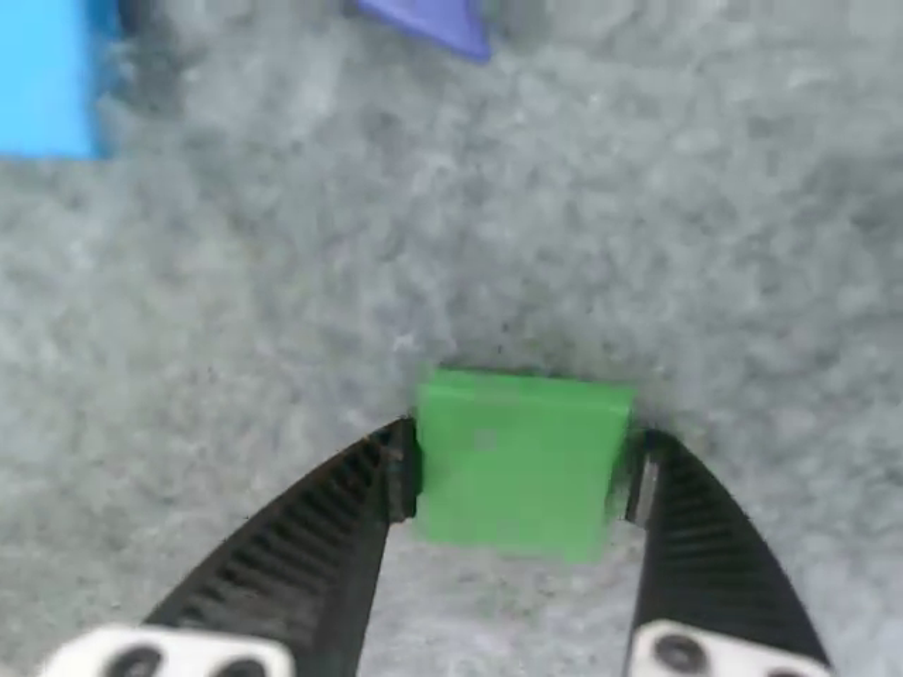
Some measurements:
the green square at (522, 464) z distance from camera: 12.5 centimeters.
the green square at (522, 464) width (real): 4.0 centimeters.
